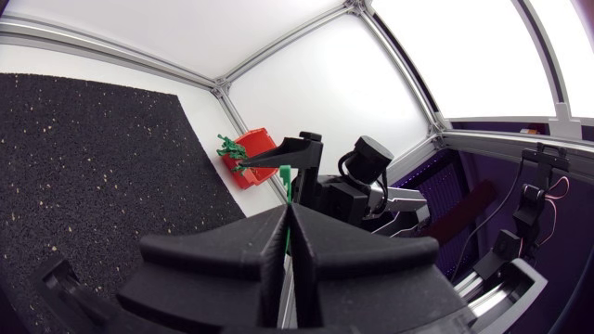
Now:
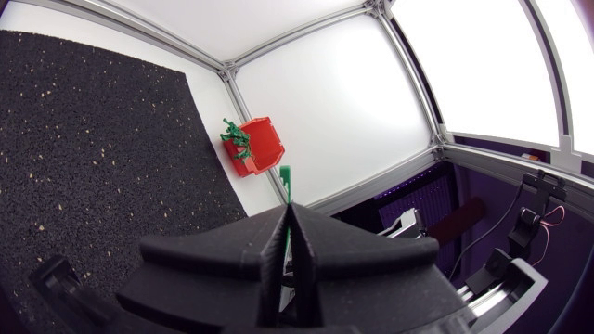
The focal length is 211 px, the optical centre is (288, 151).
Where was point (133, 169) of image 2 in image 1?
[134, 190]
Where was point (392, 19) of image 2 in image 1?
[374, 14]
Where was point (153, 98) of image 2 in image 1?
[148, 123]
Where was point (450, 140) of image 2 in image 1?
[448, 127]
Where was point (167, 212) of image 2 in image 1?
[171, 228]
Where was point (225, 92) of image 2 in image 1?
[220, 108]
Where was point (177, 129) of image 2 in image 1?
[174, 149]
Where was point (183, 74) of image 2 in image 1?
[175, 96]
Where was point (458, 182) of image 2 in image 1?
[465, 167]
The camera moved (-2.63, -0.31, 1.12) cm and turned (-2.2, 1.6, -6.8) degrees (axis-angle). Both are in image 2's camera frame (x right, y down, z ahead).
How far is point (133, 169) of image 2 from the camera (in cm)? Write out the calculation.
Match in image 1: (134, 190)
Lens distortion: too large to triangulate
Estimated depth ≈ 24.1 cm
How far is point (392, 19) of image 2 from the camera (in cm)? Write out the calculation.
Match in image 1: (374, 14)
Lens distortion: too large to triangulate
Estimated depth ≈ 71.3 cm
